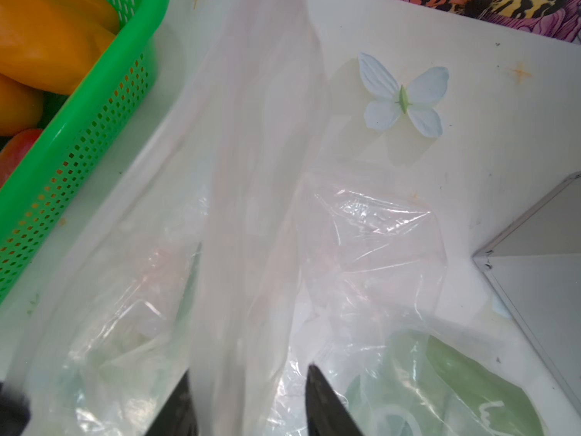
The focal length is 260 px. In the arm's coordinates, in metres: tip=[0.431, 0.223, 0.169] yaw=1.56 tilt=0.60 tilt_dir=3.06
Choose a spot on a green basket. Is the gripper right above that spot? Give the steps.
Green basket: pixel (8, 236)
Spot straight below the gripper: (244, 307)
Gap right in the picture ≈ -0.158 m
Gap up in the picture ≈ 0.054 m
Picture right, in the arm's axes = (cos(yaw), sin(yaw)) = (cos(1.56), sin(1.56)) = (0.011, 1.000)
Picture up, in the arm's axes = (-sin(yaw), cos(yaw)) = (-1.000, 0.011)
Move = gap right × picture right + gap up × picture up = -0.158 × (0.011, 1.000) + 0.054 × (-1.000, 0.011) = (-0.056, -0.157) m
New position = tip + move = (0.431, 0.223) + (-0.056, -0.157) = (0.375, 0.066) m
Length of the move = √((-0.056)² + (-0.157)²) = 0.167 m
Lined up (within 0.02 m)? 0.167 ≥ 0.02, so no
